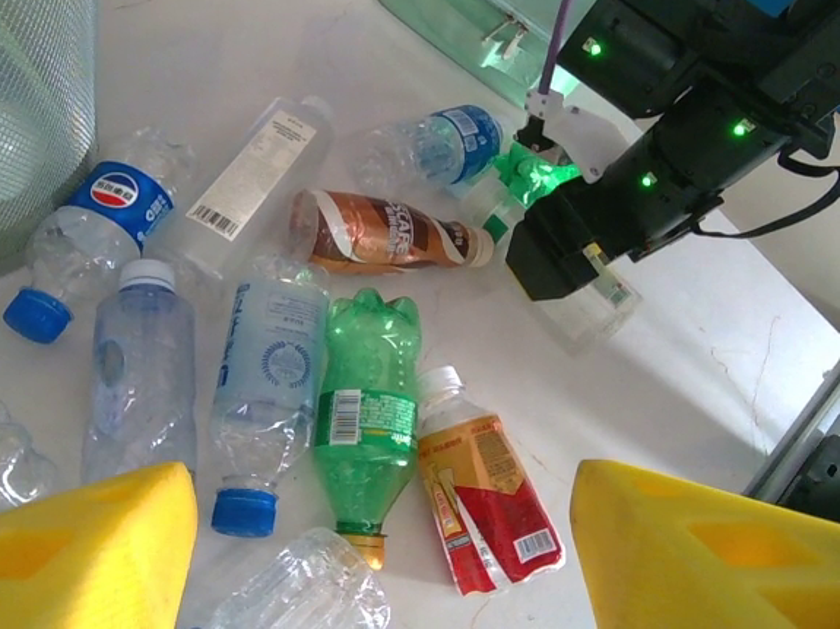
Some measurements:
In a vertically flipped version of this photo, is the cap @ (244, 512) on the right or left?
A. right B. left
B. left

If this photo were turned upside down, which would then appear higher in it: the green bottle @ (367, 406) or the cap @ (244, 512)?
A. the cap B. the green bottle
A. the cap

